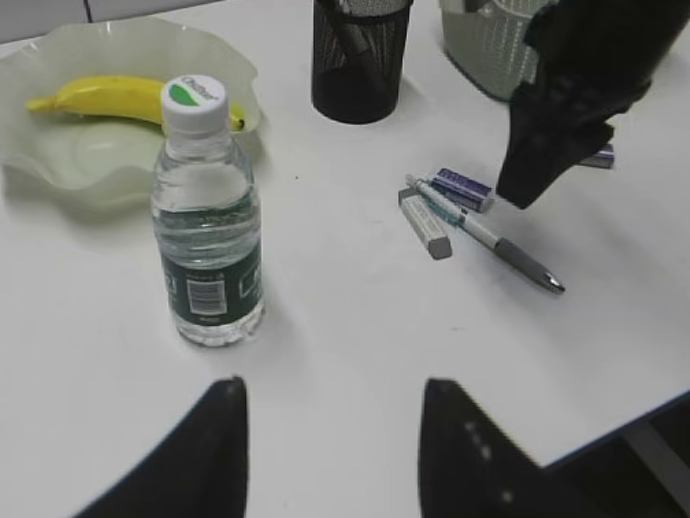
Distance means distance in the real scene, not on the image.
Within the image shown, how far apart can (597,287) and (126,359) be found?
31.6cm

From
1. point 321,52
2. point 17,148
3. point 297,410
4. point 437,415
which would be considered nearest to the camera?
point 437,415

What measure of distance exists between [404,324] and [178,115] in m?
0.209

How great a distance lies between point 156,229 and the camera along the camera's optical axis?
0.346 metres

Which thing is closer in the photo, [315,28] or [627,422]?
[627,422]

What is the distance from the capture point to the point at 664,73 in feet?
2.166

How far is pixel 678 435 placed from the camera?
3.958 ft

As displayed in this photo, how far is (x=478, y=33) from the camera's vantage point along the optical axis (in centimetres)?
57.7

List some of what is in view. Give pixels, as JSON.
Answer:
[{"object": "water bottle", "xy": [206, 217]}, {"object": "black mesh pen holder", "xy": [362, 45]}]

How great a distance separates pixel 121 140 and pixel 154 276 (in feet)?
0.491

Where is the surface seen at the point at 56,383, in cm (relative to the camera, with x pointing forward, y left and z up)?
(39.4, 17.0, -7.3)

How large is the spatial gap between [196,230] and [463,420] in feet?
0.841

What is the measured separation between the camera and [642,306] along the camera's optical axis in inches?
18.30

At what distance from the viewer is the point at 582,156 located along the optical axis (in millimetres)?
371

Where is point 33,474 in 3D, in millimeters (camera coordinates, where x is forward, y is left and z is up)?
(357, 166, -115)

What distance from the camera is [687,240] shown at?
0.510 m

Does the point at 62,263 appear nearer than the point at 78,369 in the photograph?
No

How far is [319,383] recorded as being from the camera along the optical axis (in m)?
0.407
